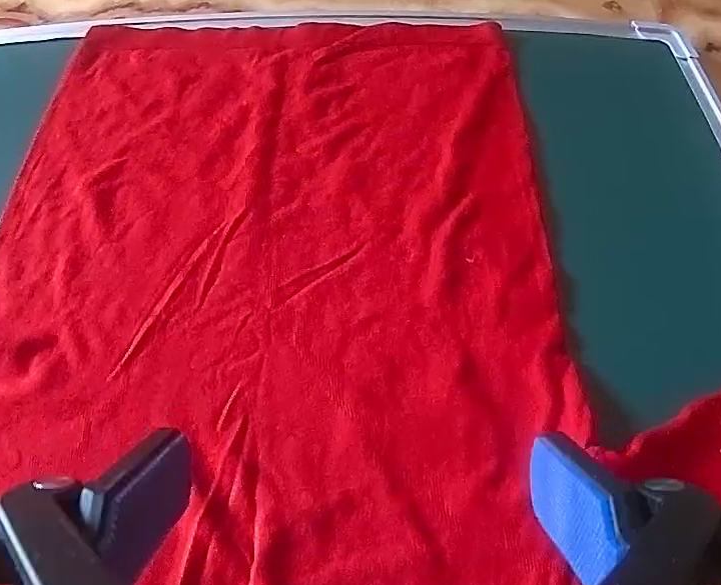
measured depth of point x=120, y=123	0.476 m.
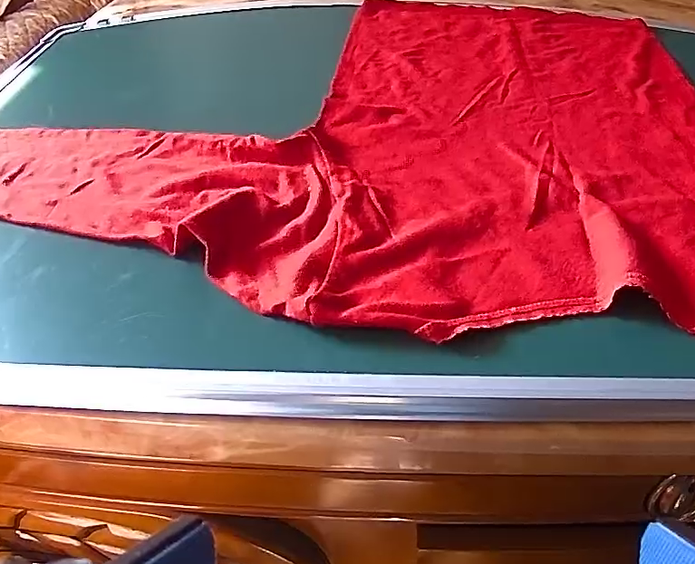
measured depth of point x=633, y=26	0.682 m.
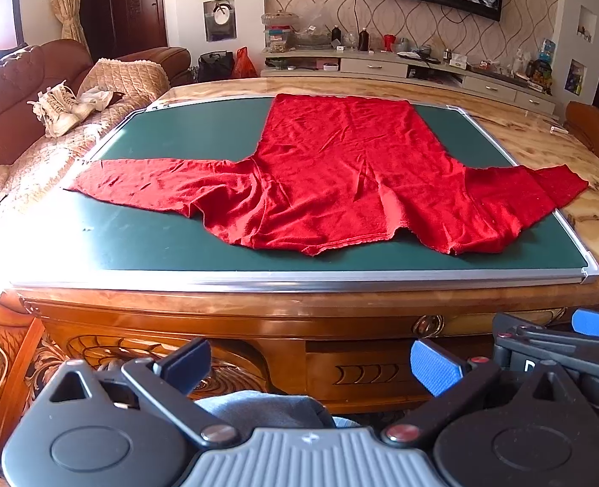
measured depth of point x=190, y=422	0.061 m.
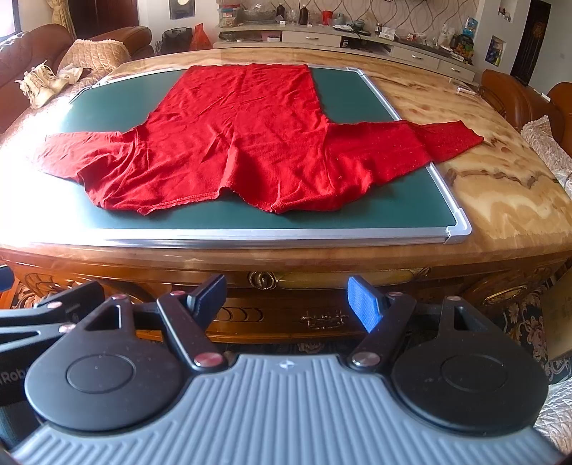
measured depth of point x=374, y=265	0.303 m.
